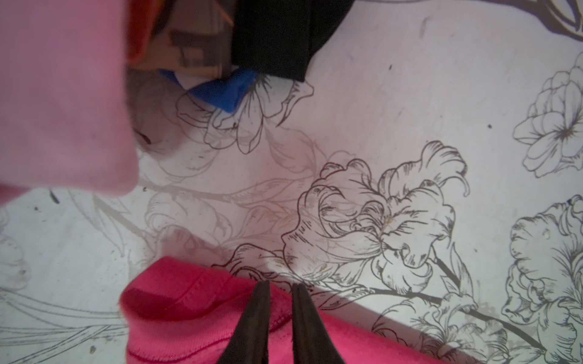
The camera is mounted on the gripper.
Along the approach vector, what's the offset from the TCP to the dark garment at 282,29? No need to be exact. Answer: Looks like 0.02 m.
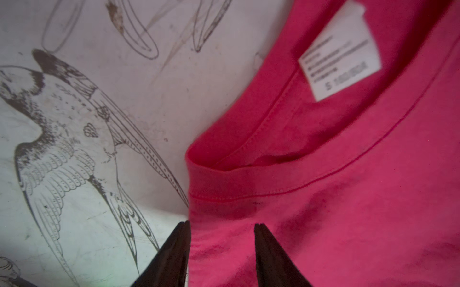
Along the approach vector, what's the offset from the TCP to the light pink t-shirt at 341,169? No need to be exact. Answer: Looks like 0.01 m.
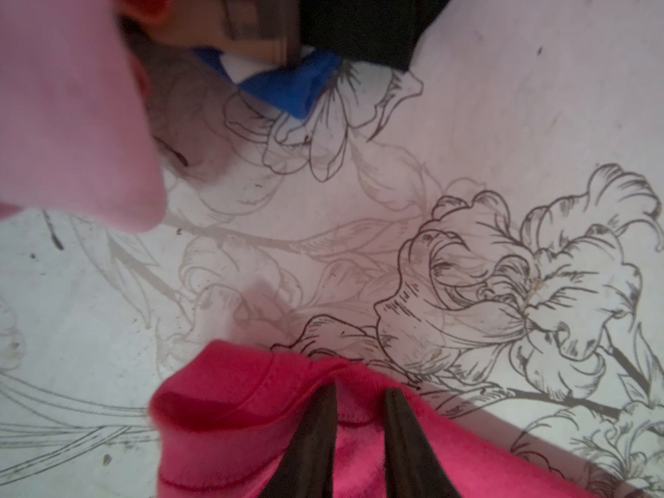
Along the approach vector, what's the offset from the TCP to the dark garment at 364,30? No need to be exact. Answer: Looks like 0.02 m.
